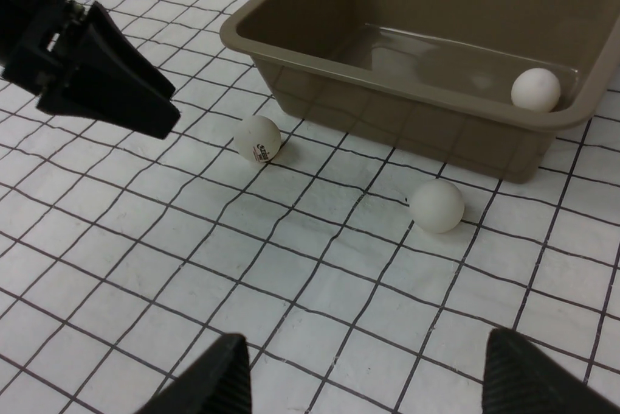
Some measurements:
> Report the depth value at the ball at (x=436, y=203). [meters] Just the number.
0.393
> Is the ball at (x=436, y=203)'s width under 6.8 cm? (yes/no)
Yes.
